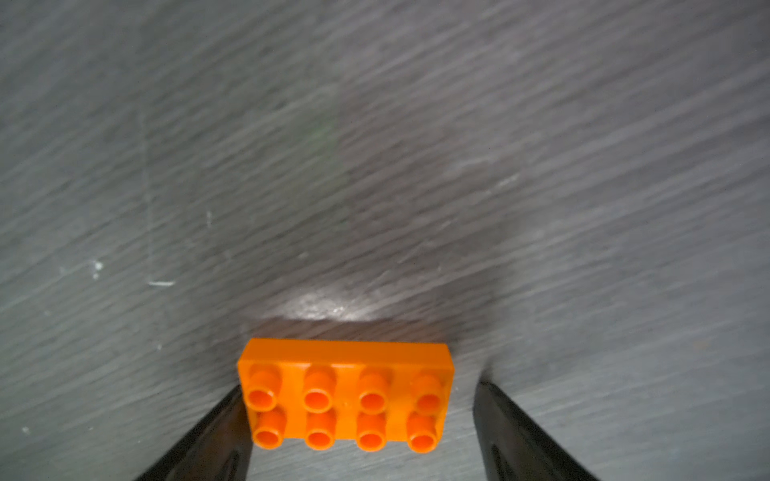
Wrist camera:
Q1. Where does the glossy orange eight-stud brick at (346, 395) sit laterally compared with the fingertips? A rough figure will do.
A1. Left by 1 centimetre.

